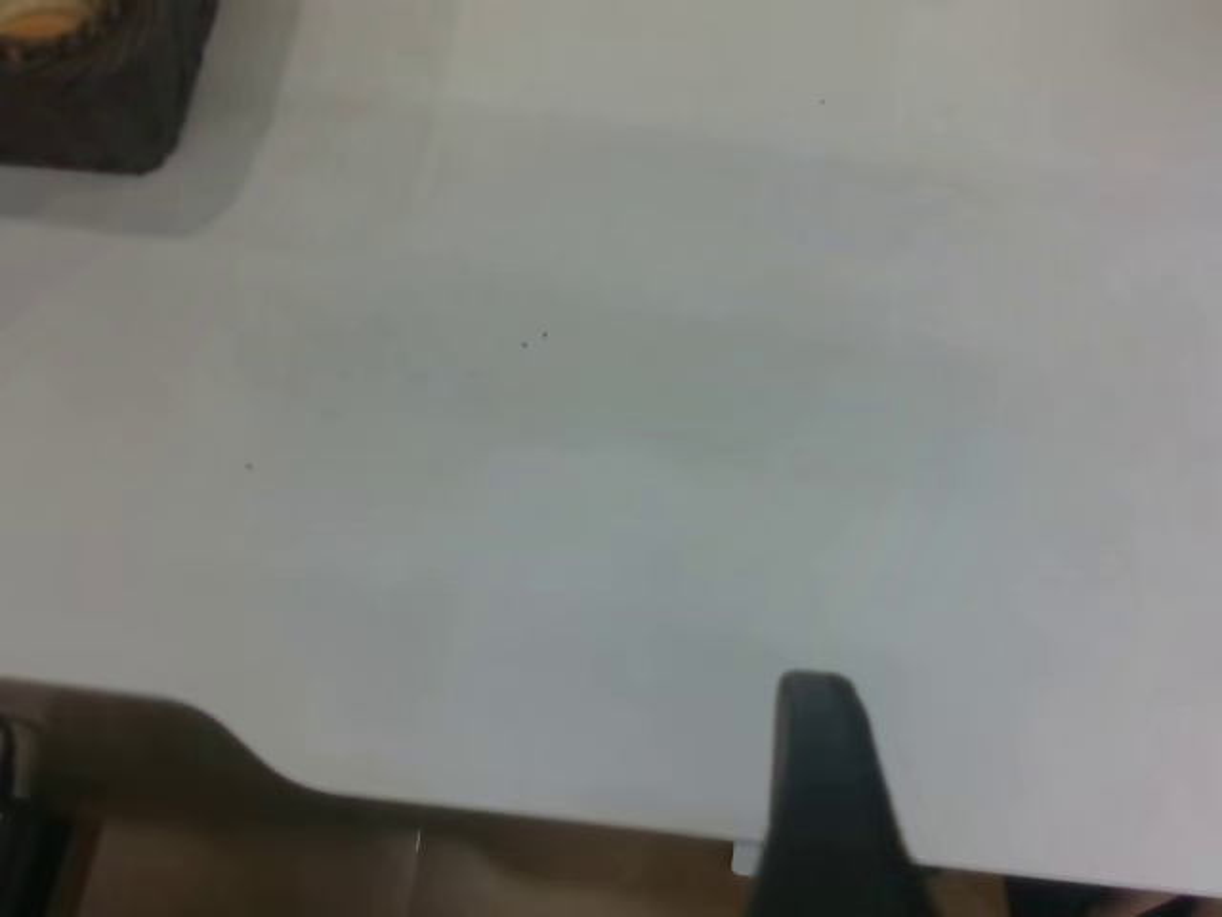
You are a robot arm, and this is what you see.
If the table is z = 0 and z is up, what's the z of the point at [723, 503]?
0.0 in
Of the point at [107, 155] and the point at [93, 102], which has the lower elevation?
the point at [107, 155]
